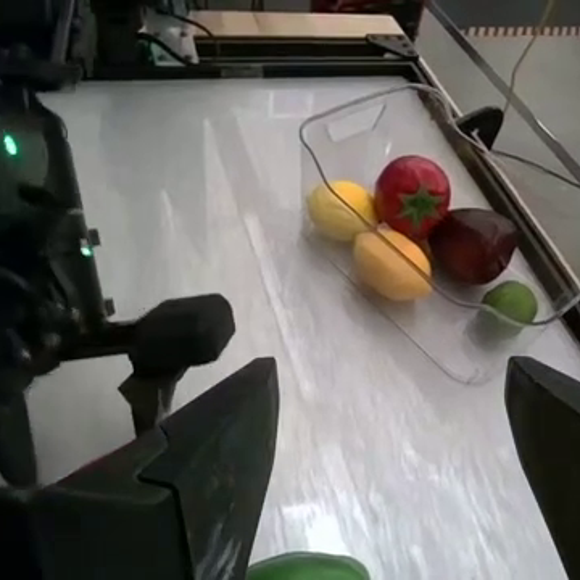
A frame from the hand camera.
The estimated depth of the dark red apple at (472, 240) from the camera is 463mm.
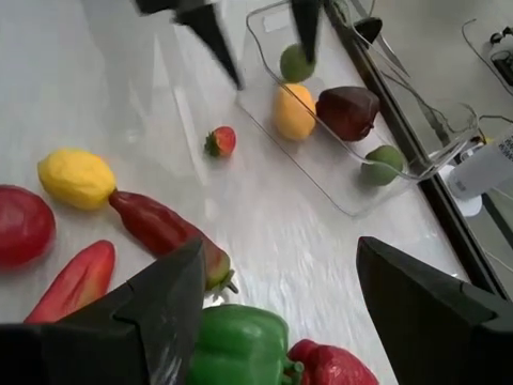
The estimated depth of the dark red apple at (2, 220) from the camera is 246mm.
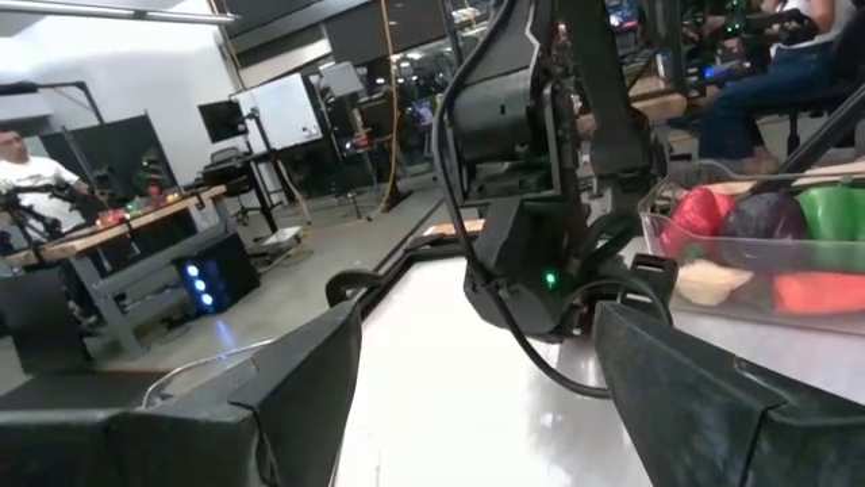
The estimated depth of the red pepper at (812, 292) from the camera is 329mm.
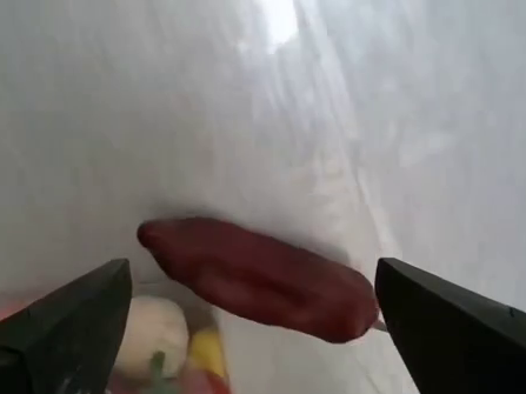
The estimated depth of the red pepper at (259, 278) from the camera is 179mm.
